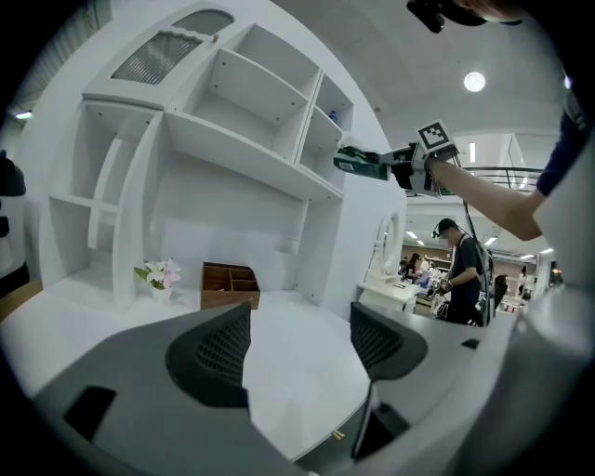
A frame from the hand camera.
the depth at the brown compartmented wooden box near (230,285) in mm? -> It's 439mm away.
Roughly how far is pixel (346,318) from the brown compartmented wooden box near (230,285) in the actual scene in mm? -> 1197mm
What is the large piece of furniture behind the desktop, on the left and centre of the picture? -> A white shelving unit
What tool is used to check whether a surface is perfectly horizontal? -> A spirit level
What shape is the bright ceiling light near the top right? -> Round
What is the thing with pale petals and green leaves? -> It is a small flower arrangement in a white pot.
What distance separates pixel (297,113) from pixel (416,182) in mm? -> About 530mm, straight-line.
